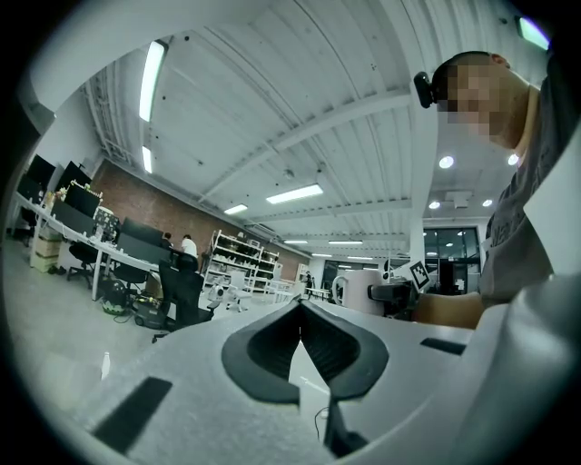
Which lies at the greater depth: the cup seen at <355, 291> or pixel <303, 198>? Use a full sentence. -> As for the cup seen at <355, 291> and pixel <303, 198>, the farther away is pixel <303, 198>.
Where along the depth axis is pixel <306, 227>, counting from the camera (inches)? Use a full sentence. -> Pixel <306, 227> is at a depth of 180.9 in.
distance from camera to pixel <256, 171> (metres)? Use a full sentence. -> Pixel <256, 171> sits 2.516 m from the camera.
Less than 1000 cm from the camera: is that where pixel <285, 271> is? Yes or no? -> yes
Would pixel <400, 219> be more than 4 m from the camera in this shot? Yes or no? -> no
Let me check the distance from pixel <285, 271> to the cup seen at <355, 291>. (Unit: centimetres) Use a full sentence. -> The estimated distance from the cup seen at <355, 291> to pixel <285, 271> is 512.2 cm.
